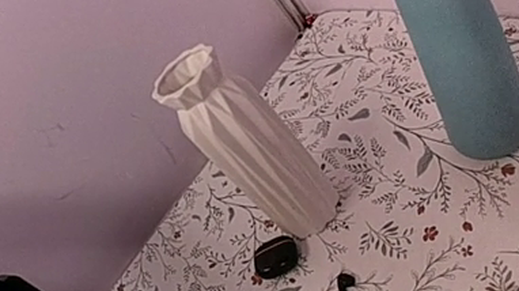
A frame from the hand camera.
**I'm about to grab the white vase. How wide is it in cm?**
~7.3 centimetres

